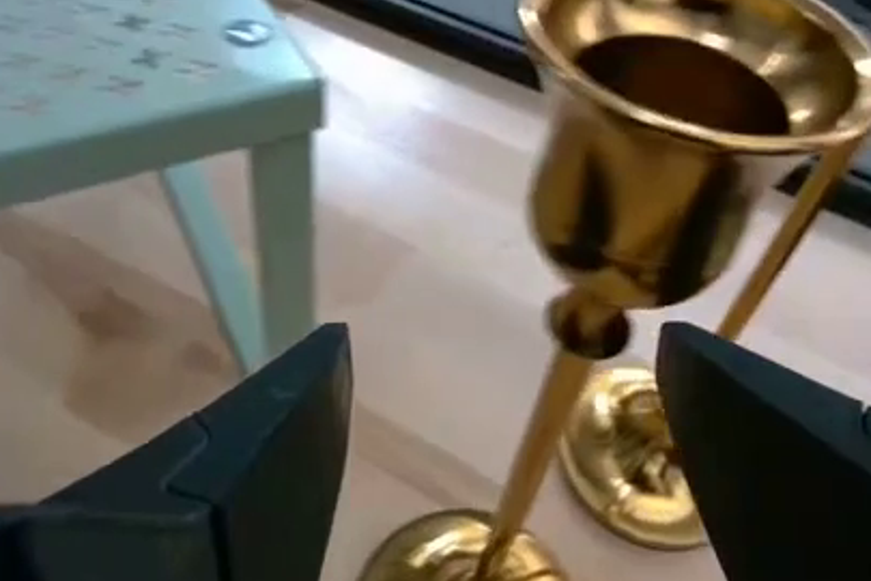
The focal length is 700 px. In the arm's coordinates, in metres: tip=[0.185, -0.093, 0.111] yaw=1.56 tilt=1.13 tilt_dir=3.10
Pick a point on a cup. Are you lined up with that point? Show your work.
Cup: pixel (684, 95)
Where the gripper would land if it went straight down: (522, 359)
Error right in the picture ≈ 0.012 m
Error up in the picture ≈ 0.002 m
Picture right, in the arm's axes = (cos(yaw), sin(yaw)) = (cos(1.56), sin(1.56)) = (0.011, 1.000)
Picture up, in the arm's axes = (-sin(yaw), cos(yaw)) = (-1.000, 0.011)
Move = error right * picture right + error up * picture up = 0.012 * (0.011, 1.000) + 0.002 * (-1.000, 0.011) = (-0.002, 0.012) m
Target = tip + move = (0.185, -0.093) + (-0.002, 0.012) = (0.183, -0.081) m
Distance to move = sqrt((-0.002)^2 + 0.012^2) = 0.012 m
Lined up (within 0.02 m)? 0.012 < 0.02, so yes
